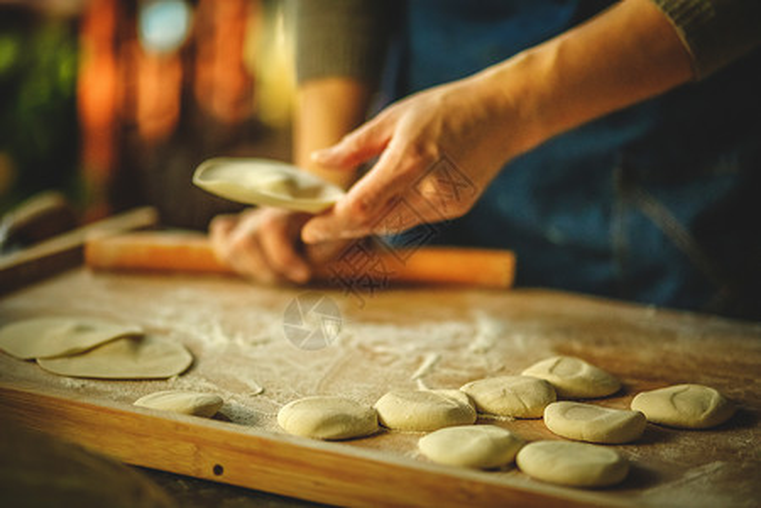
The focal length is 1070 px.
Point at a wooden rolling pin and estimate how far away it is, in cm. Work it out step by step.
Position in the image: (335, 270)
Edge pixels: (85, 249), (514, 270)
Size in pixels = sqrt((514 - 85)^2 + (270 - 249)^2) = 430 px
Physical size: about 37.7 cm
Distance from the camera = focal length * physical size / size in pixels = 1070 * 37.7 / 430 = 93.8 cm
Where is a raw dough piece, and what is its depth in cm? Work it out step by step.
Position in the image: (124, 359)
Edge pixels: (39, 364), (191, 356)
Size in pixels = sqrt((191 - 39)^2 + (364 - 356)^2) = 152 px
Physical size: about 10.1 cm
Distance from the camera = focal length * physical size / size in pixels = 1070 * 10.1 / 152 = 71.1 cm
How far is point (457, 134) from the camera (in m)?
0.712
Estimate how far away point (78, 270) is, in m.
0.951
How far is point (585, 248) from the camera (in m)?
0.908
